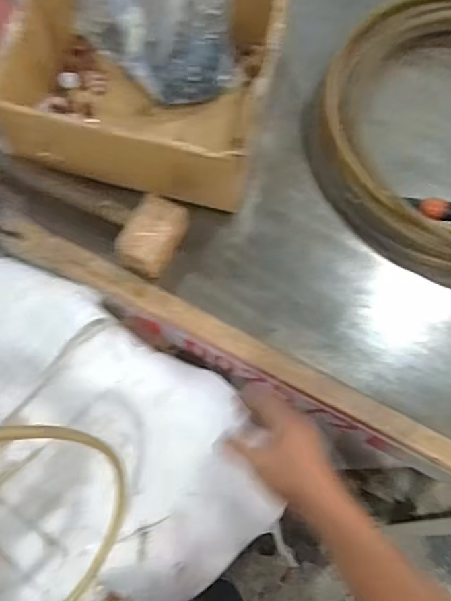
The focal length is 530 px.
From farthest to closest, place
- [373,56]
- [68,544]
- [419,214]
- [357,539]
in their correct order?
[373,56]
[419,214]
[68,544]
[357,539]

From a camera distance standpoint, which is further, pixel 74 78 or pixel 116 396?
pixel 74 78

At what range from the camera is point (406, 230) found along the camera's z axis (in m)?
0.71

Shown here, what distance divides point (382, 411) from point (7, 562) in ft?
1.54

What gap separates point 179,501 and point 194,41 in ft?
1.94

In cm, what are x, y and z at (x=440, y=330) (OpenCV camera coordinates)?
(26.8, 4.4, 68.1)

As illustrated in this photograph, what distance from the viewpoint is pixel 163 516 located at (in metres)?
0.58

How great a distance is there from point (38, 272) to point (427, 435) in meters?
0.52

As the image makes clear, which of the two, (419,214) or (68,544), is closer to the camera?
(68,544)

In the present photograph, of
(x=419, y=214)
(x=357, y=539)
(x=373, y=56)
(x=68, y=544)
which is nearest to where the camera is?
(x=357, y=539)

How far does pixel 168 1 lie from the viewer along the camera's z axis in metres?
0.72

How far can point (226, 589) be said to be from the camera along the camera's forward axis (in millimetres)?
1120

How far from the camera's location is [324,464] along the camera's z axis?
459mm

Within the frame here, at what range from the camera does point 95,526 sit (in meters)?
0.57

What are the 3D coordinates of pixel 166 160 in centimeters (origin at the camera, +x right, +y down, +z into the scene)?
(-7.6, -16.7, 72.8)

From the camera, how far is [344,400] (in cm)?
65.1

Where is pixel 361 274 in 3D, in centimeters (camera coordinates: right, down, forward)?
(17.2, -2.5, 70.4)

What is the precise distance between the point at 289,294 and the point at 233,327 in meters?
0.08

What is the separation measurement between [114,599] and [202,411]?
0.777ft

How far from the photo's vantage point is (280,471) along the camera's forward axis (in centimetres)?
45.9

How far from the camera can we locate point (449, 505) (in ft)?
3.35

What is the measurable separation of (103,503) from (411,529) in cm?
93.6

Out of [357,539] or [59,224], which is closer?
[357,539]
